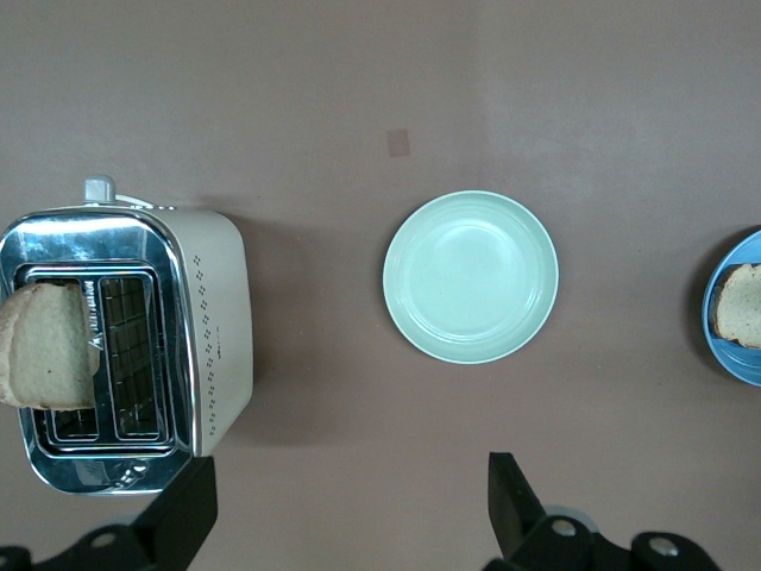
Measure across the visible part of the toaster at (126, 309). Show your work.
Real size ≈ 27.7 cm
Endpoints: (113, 184), (145, 491)
Apparent size = √((145 − 113)² + (491 − 184)²) = 309 px
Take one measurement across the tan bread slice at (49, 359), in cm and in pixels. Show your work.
Real size ≈ 9.8 cm
Endpoints: (49, 284), (49, 408)
Apparent size = 408 − 284 = 124 px
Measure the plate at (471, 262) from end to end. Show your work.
Real size ≈ 20.0 cm
Endpoints: (383, 277), (558, 277)
Apparent size = 558 − 383 = 175 px
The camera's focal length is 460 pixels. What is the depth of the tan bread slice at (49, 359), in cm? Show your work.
Depth = focal length × real size / apparent size = 460 × 9.8 / 124 = 36.4 cm
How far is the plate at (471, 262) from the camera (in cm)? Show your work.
Depth = focal length × real size / apparent size = 460 × 20.0 / 175 = 52.6 cm
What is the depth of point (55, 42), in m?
0.509
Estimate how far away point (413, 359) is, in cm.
56.3
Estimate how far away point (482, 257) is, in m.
0.535
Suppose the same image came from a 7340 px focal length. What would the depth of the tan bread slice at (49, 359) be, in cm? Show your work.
Depth = focal length × real size / apparent size = 7340 × 9.8 / 124 = 580.1 cm
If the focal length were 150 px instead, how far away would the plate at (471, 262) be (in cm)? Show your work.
Depth = focal length × real size / apparent size = 150 × 20.0 / 175 = 17.1 cm
